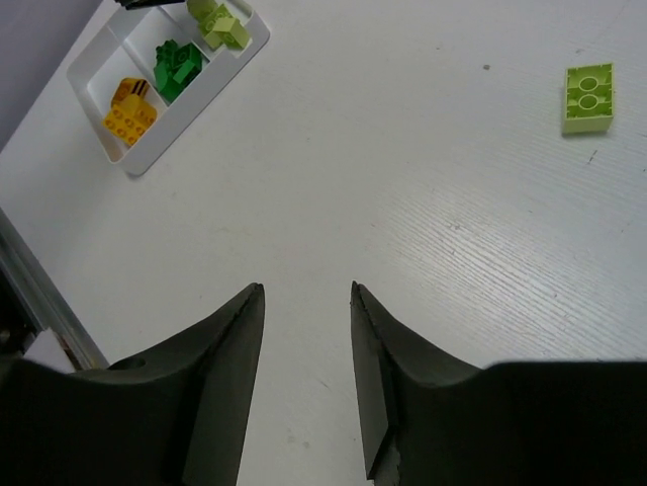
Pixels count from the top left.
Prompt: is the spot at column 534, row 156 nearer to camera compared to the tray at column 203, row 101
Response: yes

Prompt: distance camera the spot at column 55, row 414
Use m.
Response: 0.039 m

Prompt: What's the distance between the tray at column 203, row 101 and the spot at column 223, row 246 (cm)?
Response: 20.3 cm

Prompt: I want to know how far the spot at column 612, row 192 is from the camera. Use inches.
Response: 11.7 in

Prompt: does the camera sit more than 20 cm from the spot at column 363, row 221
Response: yes

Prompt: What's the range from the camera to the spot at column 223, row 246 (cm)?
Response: 43.9 cm

